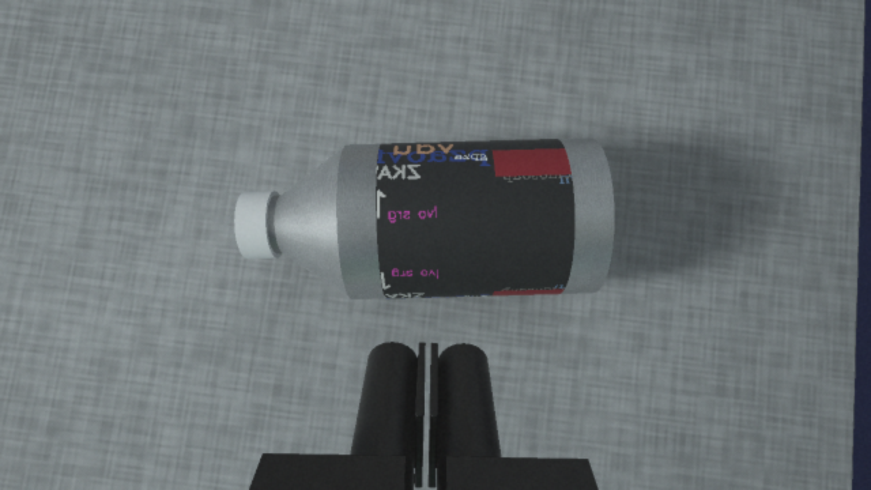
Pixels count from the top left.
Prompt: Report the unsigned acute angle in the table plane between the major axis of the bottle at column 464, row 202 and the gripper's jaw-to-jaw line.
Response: Approx. 3°.

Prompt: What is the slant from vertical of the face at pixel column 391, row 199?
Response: Approx. 86°.

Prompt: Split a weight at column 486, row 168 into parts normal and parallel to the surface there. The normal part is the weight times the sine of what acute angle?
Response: Approx. 64°.

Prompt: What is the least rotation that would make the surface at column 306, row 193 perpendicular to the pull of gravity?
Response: Approx. 41°.

